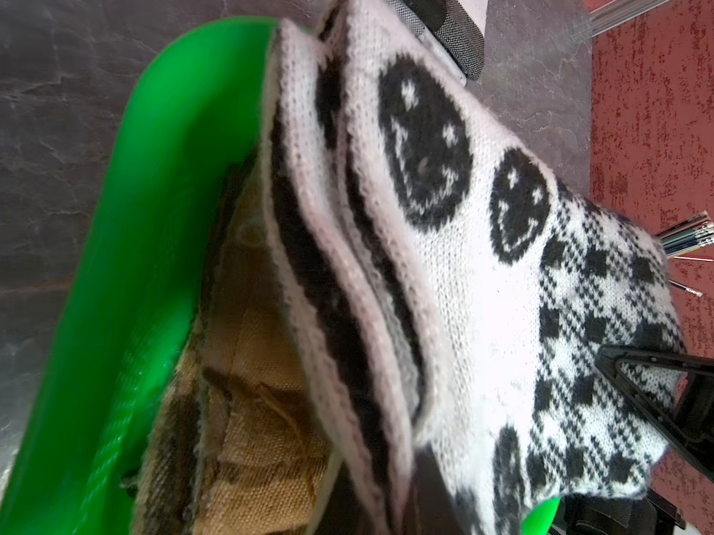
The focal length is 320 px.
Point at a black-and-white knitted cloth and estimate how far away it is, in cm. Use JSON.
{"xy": [462, 280], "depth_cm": 14.5}
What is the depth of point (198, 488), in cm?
14.3
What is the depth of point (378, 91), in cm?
10.5
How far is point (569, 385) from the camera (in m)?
0.215
